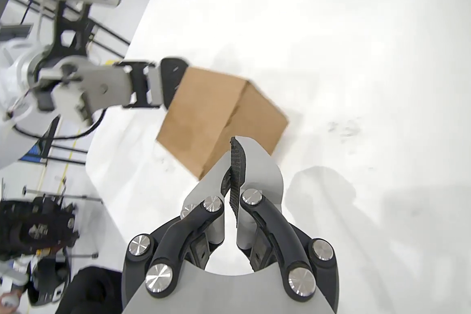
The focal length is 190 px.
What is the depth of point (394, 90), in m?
0.145
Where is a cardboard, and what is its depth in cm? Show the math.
Position in the image: (213, 108)
Edges: (198, 178), (245, 79)
Apparent size = √((245 − 198)² + (178 − 79)²) = 110 px
Actual size ≈ 8.4 cm
Distance from the camera = focal length × actual size ÷ apparent size = 190 × 8.4 ÷ 110 = 14.5 cm
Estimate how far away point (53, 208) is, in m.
1.407
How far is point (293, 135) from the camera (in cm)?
18.8
